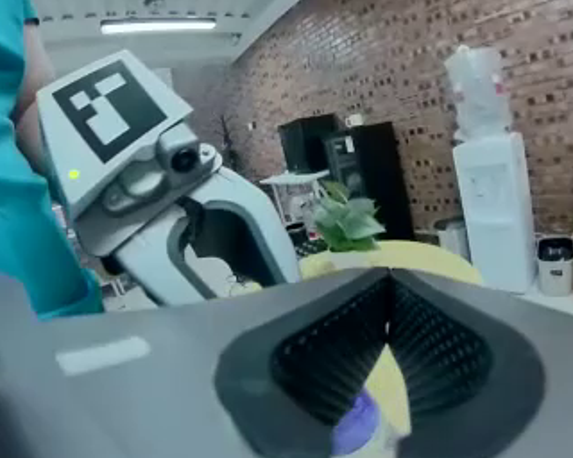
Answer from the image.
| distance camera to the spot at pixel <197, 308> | 90 mm. |
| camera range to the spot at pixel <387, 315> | 110 mm. |
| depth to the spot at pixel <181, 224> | 188 mm. |
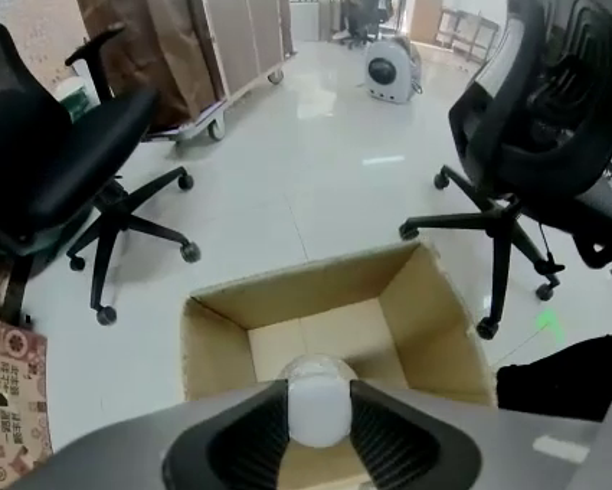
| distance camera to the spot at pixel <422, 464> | 43 mm. |
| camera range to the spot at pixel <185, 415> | 59 mm. |
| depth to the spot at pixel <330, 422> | 86 mm. |
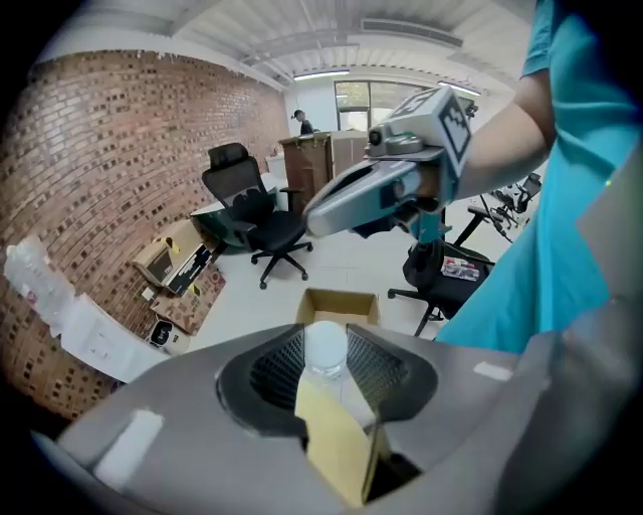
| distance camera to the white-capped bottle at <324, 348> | 99 mm. |
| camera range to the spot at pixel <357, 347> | 92 mm. |
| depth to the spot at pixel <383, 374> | 67 mm. |
